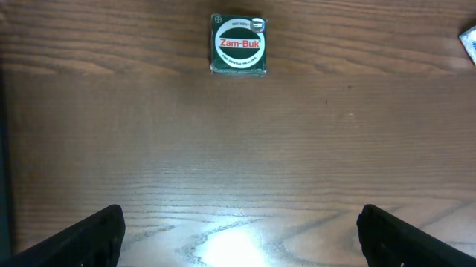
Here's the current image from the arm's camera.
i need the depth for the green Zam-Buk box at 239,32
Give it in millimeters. 269 millimeters or so.
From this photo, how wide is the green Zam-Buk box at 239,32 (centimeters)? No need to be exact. Probably around 6 centimeters.
